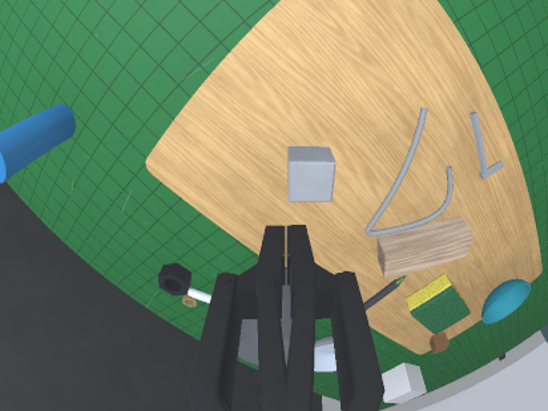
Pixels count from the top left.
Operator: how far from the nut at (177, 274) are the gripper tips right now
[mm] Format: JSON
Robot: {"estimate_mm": 173}
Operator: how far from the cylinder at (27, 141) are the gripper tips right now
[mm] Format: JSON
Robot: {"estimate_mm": 190}
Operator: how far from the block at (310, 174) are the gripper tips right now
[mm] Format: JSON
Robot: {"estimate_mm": 61}
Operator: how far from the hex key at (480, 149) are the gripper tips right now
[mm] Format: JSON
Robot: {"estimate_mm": 187}
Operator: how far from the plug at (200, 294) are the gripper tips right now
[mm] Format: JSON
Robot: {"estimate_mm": 195}
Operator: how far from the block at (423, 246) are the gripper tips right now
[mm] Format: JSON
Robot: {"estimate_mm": 150}
